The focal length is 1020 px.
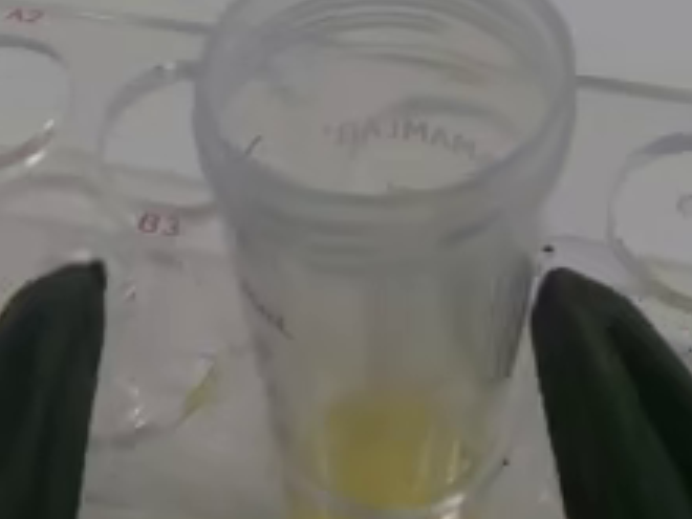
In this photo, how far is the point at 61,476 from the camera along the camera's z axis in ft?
0.333

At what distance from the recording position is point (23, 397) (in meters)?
0.105

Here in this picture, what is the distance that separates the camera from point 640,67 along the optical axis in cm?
26.7

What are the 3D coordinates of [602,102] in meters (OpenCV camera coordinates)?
(0.061, -0.037, 0.260)

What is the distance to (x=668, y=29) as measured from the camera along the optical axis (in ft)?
0.901

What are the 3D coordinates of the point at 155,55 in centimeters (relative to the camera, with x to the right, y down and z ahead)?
(-5.1, -5.3, 26.9)

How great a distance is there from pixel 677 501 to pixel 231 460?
4.35 inches

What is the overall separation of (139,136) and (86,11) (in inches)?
1.99

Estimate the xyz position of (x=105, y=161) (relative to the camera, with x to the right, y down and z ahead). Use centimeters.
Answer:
(-5.9, -2.4, 24.8)

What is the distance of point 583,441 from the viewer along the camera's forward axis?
11.8 centimetres

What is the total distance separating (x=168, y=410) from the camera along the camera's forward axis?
0.660ft

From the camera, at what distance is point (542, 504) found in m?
0.190

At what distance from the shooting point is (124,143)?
0.828ft

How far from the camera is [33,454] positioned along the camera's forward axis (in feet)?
0.324
